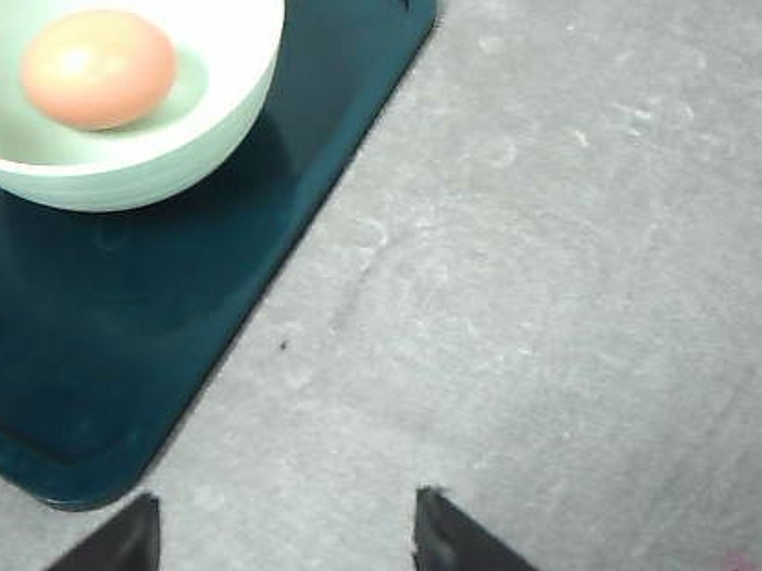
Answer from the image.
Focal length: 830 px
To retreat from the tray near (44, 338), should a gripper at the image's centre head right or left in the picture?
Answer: right
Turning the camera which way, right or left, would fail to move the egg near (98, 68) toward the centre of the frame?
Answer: right
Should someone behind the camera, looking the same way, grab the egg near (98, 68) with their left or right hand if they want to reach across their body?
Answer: right
